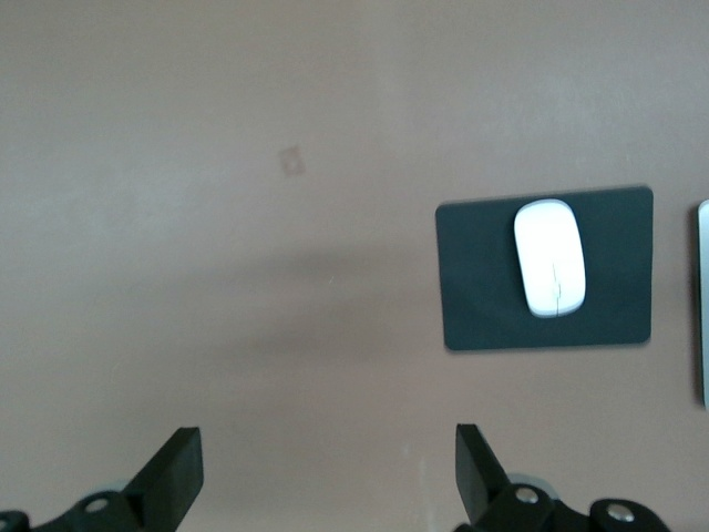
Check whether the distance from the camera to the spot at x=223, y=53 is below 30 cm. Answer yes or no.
no

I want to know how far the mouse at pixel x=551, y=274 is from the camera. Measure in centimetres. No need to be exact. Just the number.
42

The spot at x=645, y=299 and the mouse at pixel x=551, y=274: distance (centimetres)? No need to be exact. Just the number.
10

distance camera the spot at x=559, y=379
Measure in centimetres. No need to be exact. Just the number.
46

